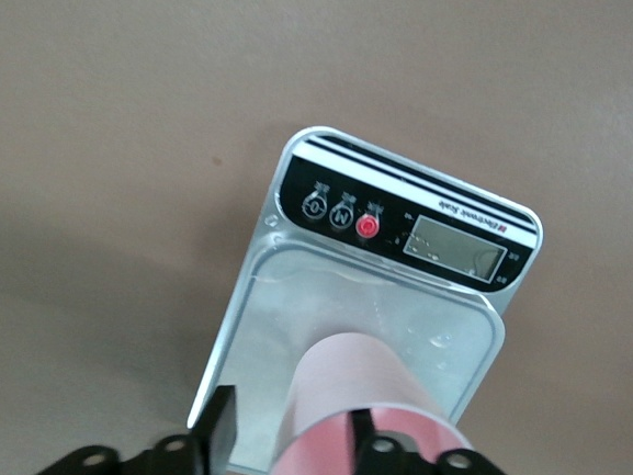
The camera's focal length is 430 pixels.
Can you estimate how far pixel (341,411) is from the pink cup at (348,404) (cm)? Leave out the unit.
0.4
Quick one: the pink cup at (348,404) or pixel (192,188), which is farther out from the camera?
pixel (192,188)
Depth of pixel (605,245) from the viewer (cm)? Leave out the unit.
25.5
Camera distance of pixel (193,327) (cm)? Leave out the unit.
25.4
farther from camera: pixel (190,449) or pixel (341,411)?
pixel (341,411)
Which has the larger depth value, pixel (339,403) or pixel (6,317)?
pixel (6,317)
